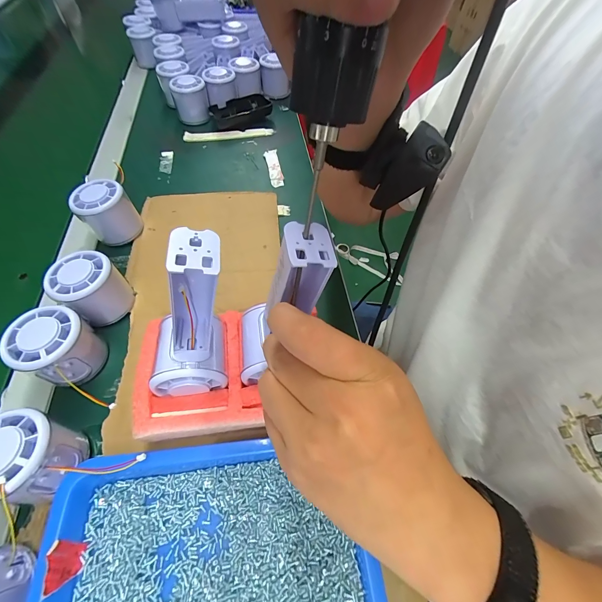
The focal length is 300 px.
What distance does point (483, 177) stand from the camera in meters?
0.244

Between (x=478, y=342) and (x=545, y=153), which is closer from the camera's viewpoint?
(x=545, y=153)

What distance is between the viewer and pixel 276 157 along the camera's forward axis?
47.1cm

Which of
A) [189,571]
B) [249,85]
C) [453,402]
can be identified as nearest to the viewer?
[189,571]

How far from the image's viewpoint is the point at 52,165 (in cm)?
62.4

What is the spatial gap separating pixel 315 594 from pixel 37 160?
0.840 m

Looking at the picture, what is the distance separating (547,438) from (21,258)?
86.5 centimetres

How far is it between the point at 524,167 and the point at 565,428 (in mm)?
171

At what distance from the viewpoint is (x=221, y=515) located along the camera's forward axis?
227 mm

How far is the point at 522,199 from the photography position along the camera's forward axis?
207 millimetres

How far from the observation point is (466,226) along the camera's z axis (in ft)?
0.850

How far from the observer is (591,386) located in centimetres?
17.7

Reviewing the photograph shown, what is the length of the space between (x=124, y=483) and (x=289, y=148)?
0.482 m

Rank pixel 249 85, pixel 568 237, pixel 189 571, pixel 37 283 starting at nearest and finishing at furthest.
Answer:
pixel 568 237 → pixel 189 571 → pixel 249 85 → pixel 37 283

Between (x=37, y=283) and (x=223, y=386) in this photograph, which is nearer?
(x=223, y=386)

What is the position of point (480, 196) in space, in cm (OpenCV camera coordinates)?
(14.7, -8.6, 24.7)

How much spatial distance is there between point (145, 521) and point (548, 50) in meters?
0.431

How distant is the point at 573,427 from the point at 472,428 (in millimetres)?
100

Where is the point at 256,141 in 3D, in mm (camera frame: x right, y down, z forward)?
(-74, -263, 487)

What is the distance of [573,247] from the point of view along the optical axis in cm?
18.0

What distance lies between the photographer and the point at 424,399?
31.5 cm

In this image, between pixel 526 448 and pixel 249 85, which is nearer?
pixel 526 448

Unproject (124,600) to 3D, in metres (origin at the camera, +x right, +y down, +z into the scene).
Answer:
(-0.116, 0.195, 0.198)
